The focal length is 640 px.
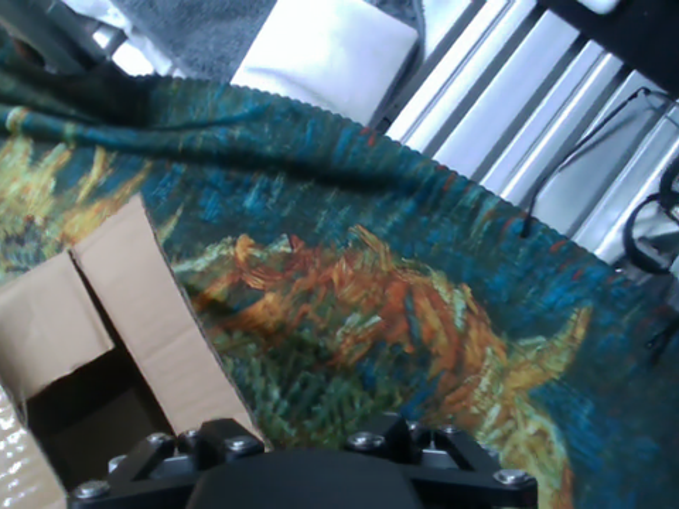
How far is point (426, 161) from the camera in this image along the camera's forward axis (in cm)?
45.6

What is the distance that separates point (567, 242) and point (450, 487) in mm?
384

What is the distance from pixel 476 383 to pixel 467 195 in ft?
0.448

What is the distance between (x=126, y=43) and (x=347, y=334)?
27.1 centimetres

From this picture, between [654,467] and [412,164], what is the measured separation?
0.908 ft

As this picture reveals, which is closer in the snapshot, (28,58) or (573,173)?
(28,58)

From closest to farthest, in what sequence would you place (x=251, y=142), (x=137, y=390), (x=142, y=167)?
(x=137, y=390) → (x=251, y=142) → (x=142, y=167)

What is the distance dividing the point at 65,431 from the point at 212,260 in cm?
15.0

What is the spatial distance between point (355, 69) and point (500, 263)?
0.177 m

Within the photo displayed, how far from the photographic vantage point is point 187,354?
0.299 m

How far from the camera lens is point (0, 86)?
0.470 m

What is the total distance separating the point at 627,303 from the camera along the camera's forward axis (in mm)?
477

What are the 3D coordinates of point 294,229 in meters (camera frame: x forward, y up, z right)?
(0.473, 0.018, -0.033)

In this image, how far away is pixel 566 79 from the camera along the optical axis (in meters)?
0.493

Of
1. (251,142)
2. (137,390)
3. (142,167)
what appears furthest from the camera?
(142,167)

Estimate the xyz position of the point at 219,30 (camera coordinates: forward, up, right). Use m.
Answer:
(0.475, 0.168, -0.089)

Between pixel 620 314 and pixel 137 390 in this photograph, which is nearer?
pixel 137 390

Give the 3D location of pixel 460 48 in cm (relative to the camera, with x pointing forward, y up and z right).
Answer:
(49.0, 15.7, 9.2)

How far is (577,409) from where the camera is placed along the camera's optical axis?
471mm

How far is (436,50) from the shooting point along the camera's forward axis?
48.9 cm

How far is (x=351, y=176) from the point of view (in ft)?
1.517

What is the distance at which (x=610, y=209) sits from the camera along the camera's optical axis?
487mm
